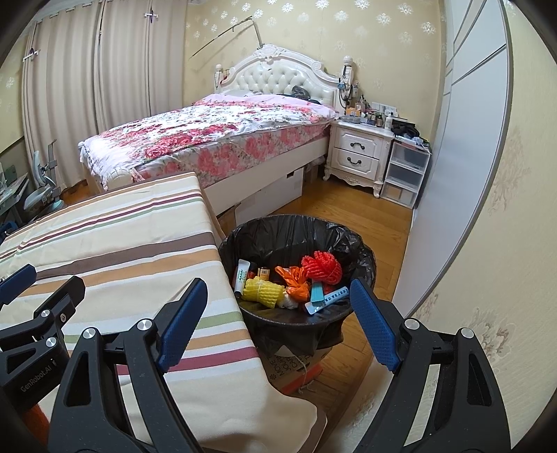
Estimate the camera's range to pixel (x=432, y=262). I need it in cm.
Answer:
Pixel (x=432, y=262) sits about 50.0 cm away.
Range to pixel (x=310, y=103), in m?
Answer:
Roughly 1.590 m from the viewpoint.
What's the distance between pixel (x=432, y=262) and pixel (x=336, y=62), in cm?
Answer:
Best guess: 206.6 cm.
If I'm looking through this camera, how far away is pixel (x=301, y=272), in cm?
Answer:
The camera is 40.5 cm from pixel (x=301, y=272).
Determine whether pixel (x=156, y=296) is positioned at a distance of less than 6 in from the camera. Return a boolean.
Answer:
False
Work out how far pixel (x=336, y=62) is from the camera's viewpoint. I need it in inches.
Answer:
Around 64.3 in.
